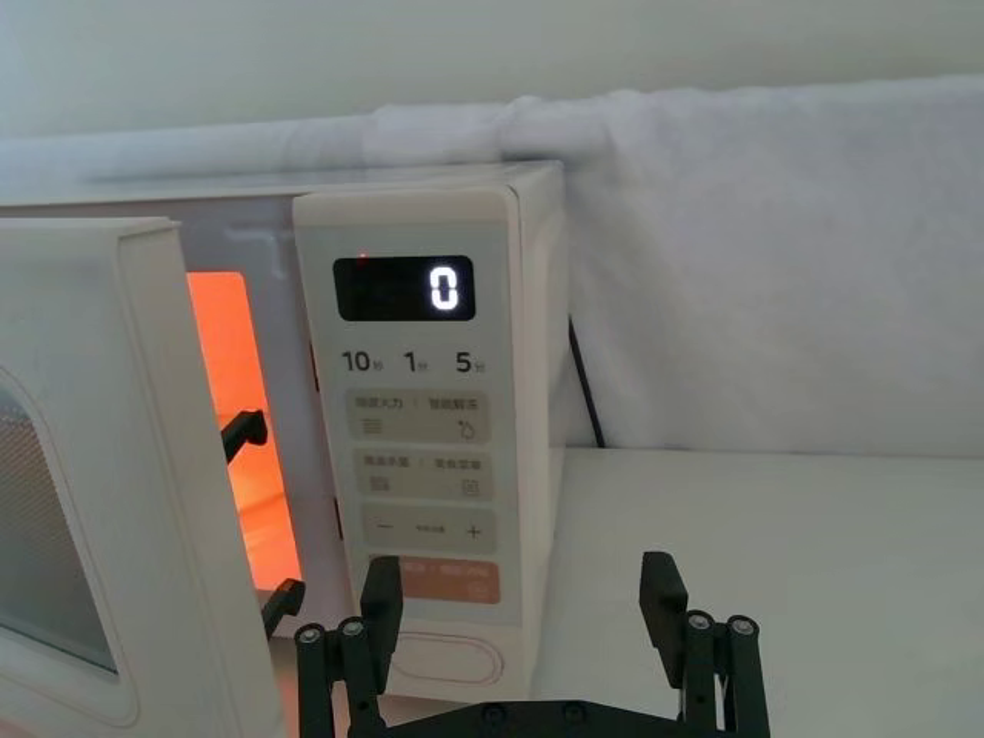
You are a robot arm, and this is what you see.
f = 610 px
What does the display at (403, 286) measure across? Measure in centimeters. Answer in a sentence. The display at (403, 286) is roughly 2.3 centimeters across.
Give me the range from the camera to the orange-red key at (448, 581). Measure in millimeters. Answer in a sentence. Seen from the camera, the orange-red key at (448, 581) lies at a depth of 264 millimeters.
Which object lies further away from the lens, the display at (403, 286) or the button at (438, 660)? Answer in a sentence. In this photo, of the display at (403, 286) and the button at (438, 660), the more distant one is the button.
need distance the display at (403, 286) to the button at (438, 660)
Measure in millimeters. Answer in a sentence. Measured point to point, the display at (403, 286) and the button at (438, 660) are 176 millimeters apart.
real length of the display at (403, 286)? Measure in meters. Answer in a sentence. The actual length of the display at (403, 286) is close to 0.052 meters.
